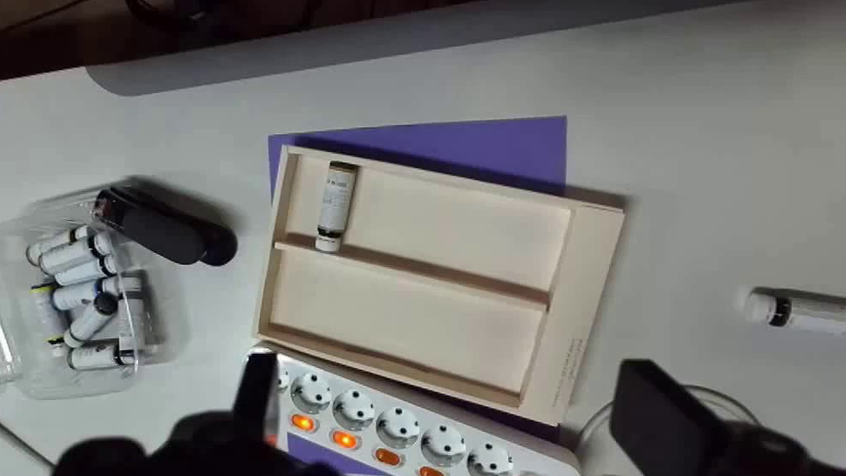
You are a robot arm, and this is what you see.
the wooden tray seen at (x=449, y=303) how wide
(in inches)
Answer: 7.3 in
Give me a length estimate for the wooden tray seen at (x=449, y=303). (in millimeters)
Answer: 289 mm
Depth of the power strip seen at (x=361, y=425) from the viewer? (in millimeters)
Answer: 569 mm
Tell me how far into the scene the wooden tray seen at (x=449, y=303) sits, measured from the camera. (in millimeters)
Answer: 557 mm
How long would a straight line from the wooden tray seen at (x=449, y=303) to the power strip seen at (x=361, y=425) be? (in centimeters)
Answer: 13.6 cm
